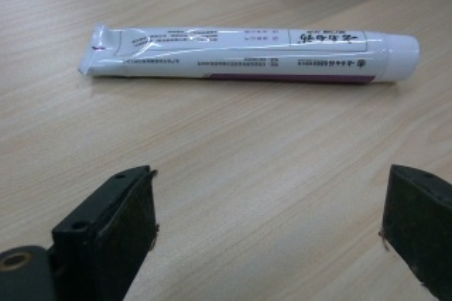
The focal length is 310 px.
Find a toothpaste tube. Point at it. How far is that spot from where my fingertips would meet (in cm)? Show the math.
Where the fingertips would meet: at (271, 180), depth ~ 11.4 cm
Toothpaste tube: at (250, 54), depth ~ 17.7 cm
Forward = object depth - fingertip depth = 17.7 - 11.4 = 6.3 cm
Right of the fingertips ~ -0.7 cm
Down from the fingertips ~ -6.8 cm
Straight-line distance = sqrt(forward**2 + right**2 + down**2) = sqrt(6.3**2 + (-0.7)**2 + (-6.8)**2) = 9.3 cm
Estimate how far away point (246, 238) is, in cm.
13.4
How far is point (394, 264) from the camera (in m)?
0.13
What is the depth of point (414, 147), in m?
0.17
